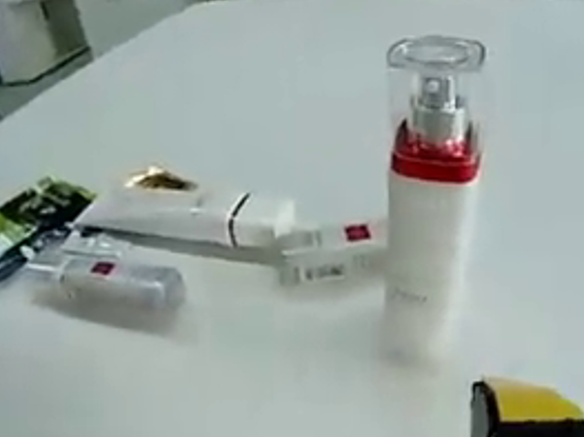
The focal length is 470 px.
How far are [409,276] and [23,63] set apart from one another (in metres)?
3.792

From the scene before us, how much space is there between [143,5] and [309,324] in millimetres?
2716

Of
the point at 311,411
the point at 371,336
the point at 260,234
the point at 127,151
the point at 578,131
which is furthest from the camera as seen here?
the point at 127,151

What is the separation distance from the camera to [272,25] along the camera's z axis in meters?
0.840

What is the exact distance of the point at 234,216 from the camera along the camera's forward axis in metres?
0.330

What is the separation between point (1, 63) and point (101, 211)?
3.731 metres

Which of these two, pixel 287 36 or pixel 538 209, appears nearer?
pixel 538 209

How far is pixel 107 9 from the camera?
8.429ft

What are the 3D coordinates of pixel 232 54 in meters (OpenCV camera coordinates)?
(-0.092, -0.268, 0.726)

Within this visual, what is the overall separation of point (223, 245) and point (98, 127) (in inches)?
12.66

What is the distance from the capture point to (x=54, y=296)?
1.037 ft

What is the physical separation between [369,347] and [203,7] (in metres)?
1.072

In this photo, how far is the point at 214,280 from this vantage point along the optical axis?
31.9 cm

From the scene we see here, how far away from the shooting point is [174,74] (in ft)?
2.247

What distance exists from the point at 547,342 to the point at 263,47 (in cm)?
63.7

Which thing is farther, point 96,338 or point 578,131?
point 578,131

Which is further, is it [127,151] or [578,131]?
[127,151]

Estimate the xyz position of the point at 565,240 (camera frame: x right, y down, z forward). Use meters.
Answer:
(0.203, 0.019, 0.303)

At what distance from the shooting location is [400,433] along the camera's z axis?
215 millimetres

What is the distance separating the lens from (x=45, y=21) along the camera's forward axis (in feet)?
10.384

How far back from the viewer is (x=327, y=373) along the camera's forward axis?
0.819ft

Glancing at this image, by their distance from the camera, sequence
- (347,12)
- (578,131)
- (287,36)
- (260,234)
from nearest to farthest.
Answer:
(260,234), (578,131), (287,36), (347,12)

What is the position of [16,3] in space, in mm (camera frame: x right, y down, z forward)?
(-2029, -1639, 2816)
